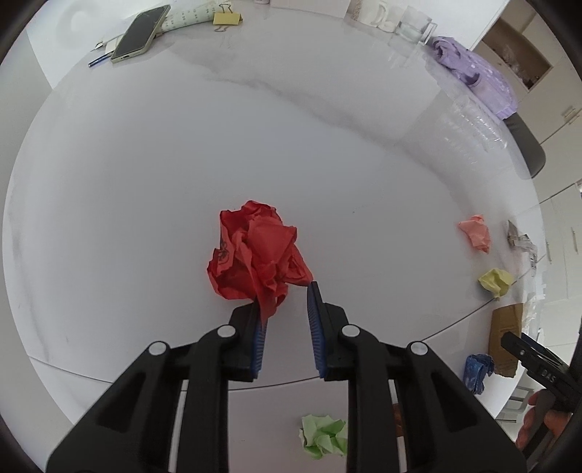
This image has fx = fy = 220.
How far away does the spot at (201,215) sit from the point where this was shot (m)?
It's 0.159 m away.
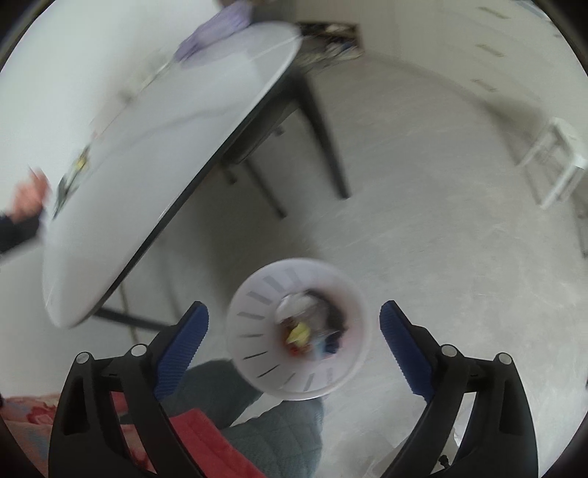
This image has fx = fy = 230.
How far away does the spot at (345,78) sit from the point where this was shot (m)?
It's 1.363 m away.
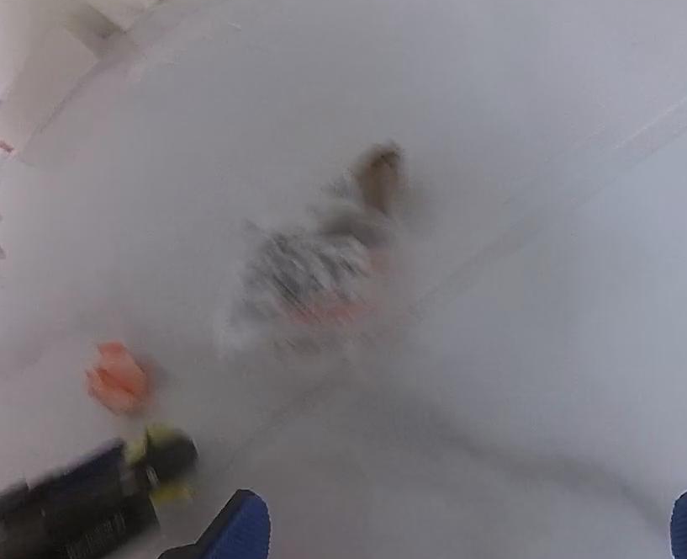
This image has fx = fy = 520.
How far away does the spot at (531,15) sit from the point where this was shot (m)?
It's 0.263 m away.
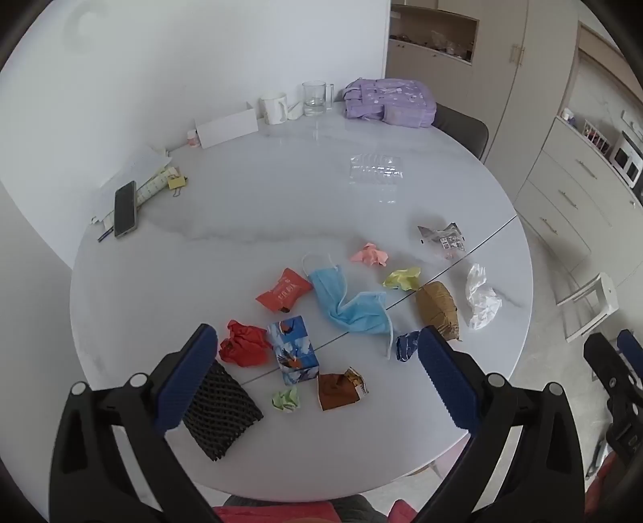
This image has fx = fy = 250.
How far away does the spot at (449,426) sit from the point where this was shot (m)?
It's 0.261 m away.
